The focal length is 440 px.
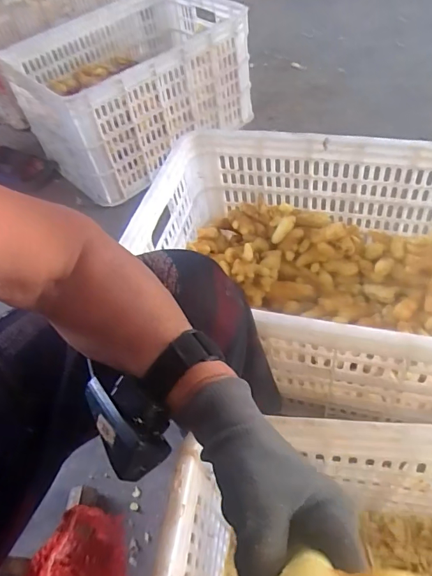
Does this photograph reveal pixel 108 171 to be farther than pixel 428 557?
Yes

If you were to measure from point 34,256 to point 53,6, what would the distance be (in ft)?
3.97

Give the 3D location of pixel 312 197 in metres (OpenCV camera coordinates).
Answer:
(0.173, -0.161, 0.776)

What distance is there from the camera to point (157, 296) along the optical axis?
318mm

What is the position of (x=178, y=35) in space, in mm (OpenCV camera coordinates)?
(-105, -709, 1239)

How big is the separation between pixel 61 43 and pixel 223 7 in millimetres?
417

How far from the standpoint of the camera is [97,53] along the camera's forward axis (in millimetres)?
1194

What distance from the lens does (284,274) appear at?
796mm

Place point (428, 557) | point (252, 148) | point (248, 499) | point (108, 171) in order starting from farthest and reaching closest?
point (108, 171)
point (252, 148)
point (428, 557)
point (248, 499)

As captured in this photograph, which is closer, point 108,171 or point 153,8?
point 108,171

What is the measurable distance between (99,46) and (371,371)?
3.637 feet

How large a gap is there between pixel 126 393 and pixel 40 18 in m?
1.26

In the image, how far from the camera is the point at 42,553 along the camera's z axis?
1.266 feet

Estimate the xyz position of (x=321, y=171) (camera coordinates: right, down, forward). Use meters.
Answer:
(0.176, -0.195, 0.728)

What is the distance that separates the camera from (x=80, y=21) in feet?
3.81

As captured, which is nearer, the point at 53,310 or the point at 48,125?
the point at 53,310

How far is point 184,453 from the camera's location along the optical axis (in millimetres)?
416

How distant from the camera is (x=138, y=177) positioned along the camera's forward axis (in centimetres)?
109.2

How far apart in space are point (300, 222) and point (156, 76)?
1.541 ft

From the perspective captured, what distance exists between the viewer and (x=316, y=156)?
707mm

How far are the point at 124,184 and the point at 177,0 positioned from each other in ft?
1.75

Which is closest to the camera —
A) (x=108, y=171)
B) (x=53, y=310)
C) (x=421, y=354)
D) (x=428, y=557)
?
(x=53, y=310)

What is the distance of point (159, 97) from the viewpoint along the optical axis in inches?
39.35
